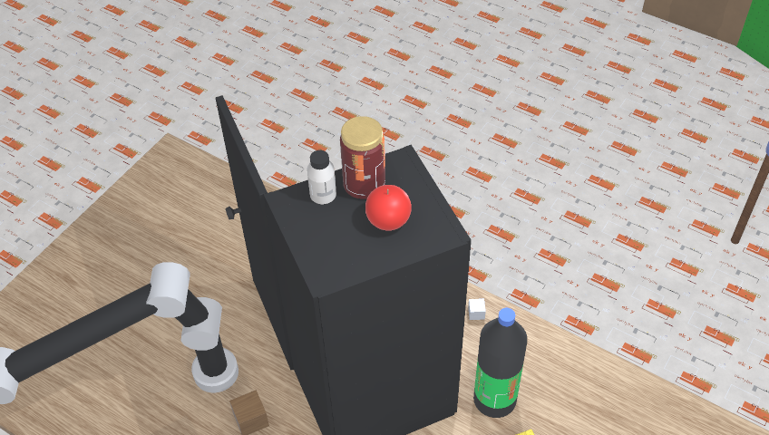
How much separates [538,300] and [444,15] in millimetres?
1428

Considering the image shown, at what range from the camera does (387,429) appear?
1.938 metres

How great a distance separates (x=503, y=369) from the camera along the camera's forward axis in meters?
1.861

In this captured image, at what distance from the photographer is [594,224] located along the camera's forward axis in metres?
3.402

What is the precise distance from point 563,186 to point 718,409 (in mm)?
1577

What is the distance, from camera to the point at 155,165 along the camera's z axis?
245.7cm

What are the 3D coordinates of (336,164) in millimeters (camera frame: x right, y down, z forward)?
(-171, -191, 3594)

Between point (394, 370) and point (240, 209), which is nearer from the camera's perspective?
point (394, 370)

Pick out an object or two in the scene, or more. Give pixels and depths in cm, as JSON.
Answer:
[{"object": "block", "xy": [476, 309], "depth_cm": 213.6}, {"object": "cube", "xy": [249, 412], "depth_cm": 196.5}]

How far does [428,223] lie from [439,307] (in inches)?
6.54

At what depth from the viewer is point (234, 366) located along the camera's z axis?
205.7 cm

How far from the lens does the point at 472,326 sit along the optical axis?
7.048 feet

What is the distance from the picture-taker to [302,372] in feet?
6.421

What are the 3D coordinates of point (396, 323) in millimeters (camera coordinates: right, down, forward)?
(20, 177, 1662)

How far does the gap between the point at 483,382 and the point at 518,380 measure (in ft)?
0.218

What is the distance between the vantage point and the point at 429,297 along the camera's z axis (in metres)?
1.643

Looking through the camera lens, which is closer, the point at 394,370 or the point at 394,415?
the point at 394,370

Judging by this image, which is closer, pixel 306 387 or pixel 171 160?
pixel 306 387
